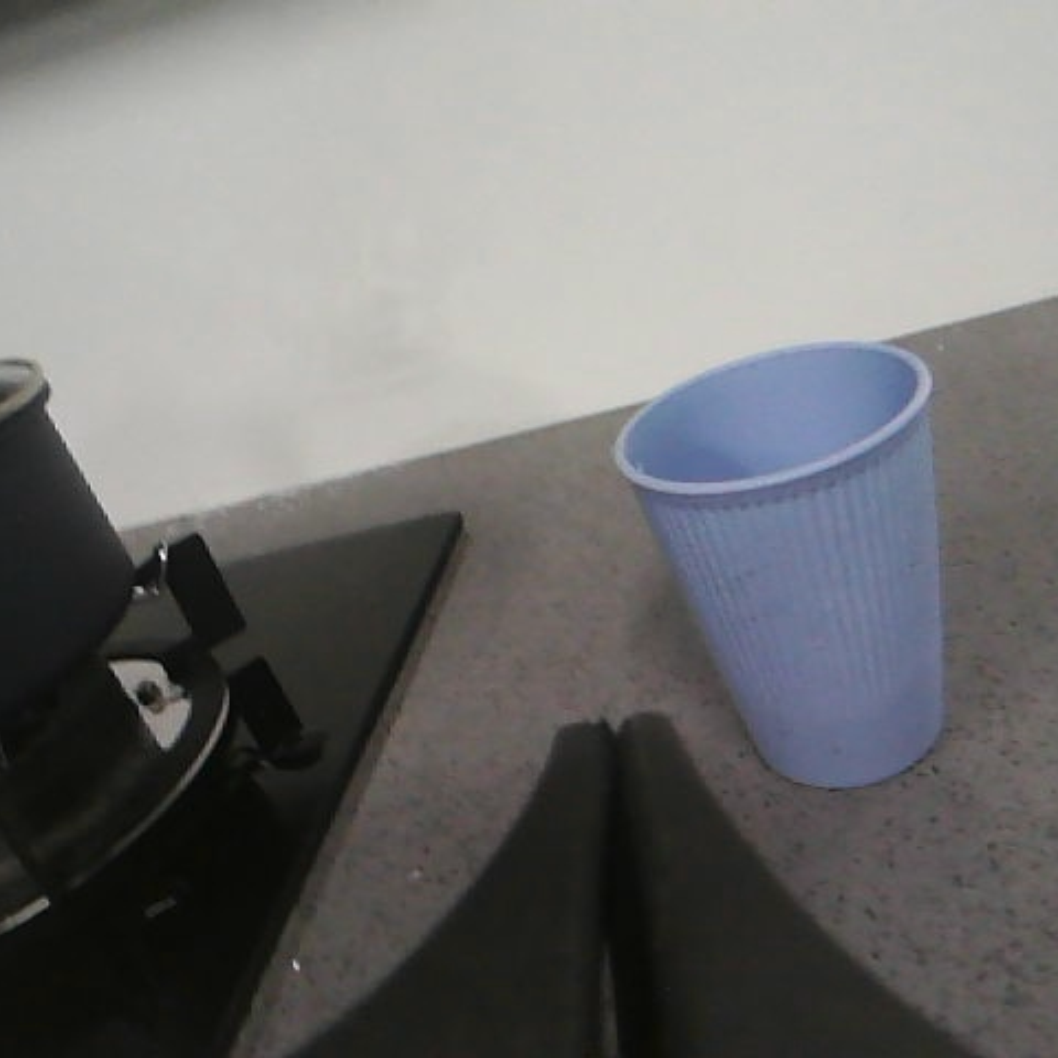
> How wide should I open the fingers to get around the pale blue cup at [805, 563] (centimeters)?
6.7cm
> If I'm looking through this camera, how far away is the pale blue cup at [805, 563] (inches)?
9.9in
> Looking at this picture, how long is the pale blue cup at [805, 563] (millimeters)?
120mm
